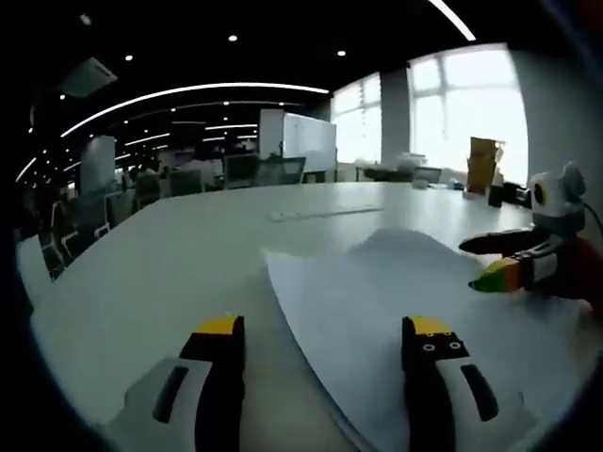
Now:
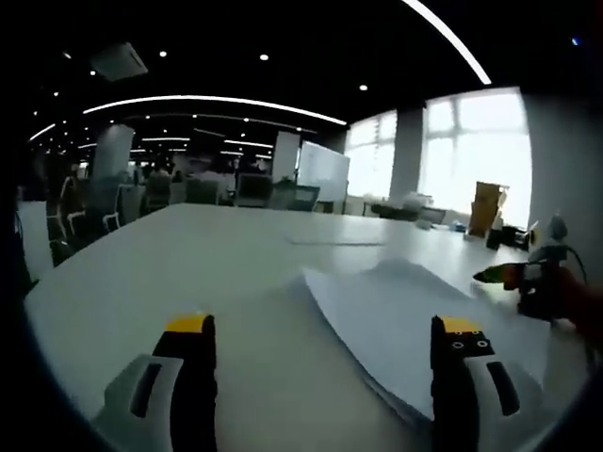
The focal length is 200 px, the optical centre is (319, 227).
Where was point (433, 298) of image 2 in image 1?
[440, 272]
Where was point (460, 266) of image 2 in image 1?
[462, 228]
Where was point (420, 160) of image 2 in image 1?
[409, 120]
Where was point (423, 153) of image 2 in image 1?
[412, 113]
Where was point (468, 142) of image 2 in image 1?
[458, 99]
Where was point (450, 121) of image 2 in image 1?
[437, 78]
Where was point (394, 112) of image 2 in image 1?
[377, 75]
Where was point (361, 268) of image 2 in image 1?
[351, 242]
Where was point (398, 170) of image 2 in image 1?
[387, 132]
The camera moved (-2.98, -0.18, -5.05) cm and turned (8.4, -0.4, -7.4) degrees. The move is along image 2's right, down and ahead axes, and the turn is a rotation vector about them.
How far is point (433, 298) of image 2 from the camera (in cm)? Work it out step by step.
In image 1: (440, 272)
Lens distortion: too large to triangulate
Estimated depth ≈ 23.4 cm
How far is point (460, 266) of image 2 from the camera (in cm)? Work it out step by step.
In image 1: (462, 228)
Lens distortion: too large to triangulate
Estimated depth ≈ 41.1 cm
